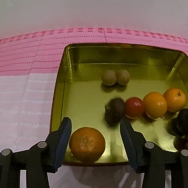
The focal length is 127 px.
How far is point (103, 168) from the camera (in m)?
0.13
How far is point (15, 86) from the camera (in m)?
0.20
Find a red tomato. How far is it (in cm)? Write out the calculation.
Pixel: (133, 107)
Edges: (132, 97), (135, 118)
Size in the image = sqrt((135 - 132)^2 + (118 - 97)^2) = 21 px
True size: about 2.8 cm
Distance from the camera = focal length * true size / size in the image = 127 * 2.8 / 21 = 16.9 cm
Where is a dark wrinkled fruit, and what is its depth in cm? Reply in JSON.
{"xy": [114, 110], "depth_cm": 15.3}
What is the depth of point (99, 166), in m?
0.13
